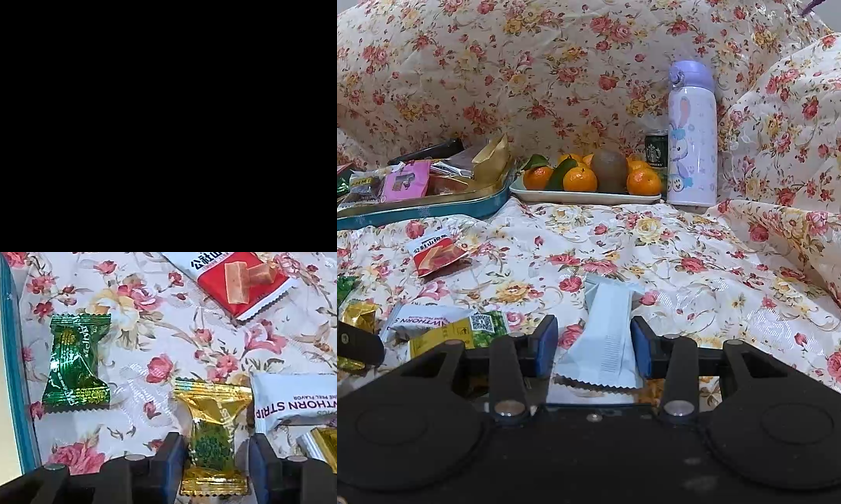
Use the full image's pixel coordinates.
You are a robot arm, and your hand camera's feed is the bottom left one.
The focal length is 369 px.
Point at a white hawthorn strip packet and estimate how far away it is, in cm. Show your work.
Position in the image: (308, 405)
Endpoints: (308, 373), (312, 425)
Span in the image = √((312 − 308)² + (425 − 373)²) = 52 px
Real span ≈ 2.6 cm
Distance from the camera = focal length × real span / span in the image = 369 × 2.6 / 52 = 18.4 cm
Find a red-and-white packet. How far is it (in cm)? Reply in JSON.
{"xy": [234, 272], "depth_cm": 22.0}
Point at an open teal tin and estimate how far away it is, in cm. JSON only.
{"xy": [11, 340], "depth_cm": 15.0}
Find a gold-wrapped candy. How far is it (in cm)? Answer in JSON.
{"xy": [214, 429], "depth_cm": 15.5}
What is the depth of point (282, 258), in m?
0.25
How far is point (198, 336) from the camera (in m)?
0.20
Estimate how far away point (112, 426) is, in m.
0.17
